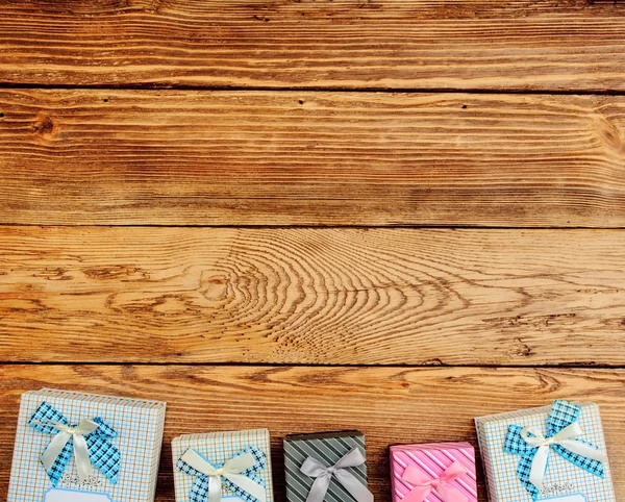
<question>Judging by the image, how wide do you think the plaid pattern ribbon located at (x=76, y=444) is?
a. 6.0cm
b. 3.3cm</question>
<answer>a</answer>
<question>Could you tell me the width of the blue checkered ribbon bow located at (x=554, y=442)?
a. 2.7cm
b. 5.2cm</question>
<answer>b</answer>
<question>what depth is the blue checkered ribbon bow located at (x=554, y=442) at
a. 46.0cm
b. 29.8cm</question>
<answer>a</answer>
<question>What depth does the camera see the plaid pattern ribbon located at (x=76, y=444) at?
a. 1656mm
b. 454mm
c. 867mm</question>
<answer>b</answer>
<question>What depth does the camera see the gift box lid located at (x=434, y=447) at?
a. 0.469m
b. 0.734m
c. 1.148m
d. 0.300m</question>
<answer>a</answer>
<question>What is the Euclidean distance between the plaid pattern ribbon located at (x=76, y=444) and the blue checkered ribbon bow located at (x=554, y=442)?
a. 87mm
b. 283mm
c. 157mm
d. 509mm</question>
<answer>b</answer>
